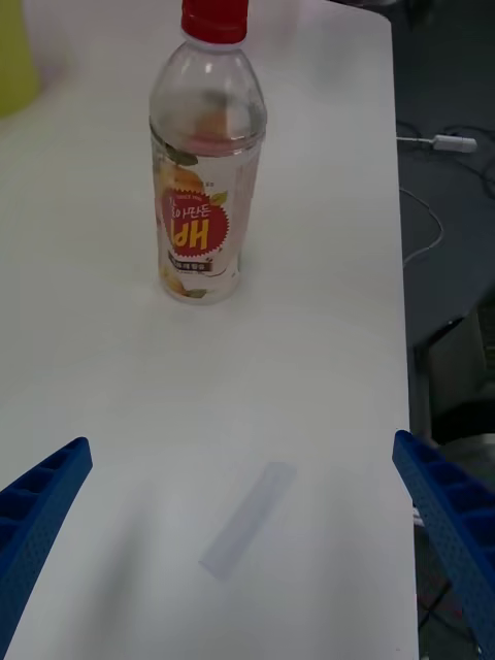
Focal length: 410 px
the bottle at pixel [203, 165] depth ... 225 mm.
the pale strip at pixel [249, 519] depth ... 255 mm.
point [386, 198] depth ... 444 mm.
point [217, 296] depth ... 330 mm.
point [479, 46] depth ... 2653 mm.
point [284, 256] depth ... 377 mm.
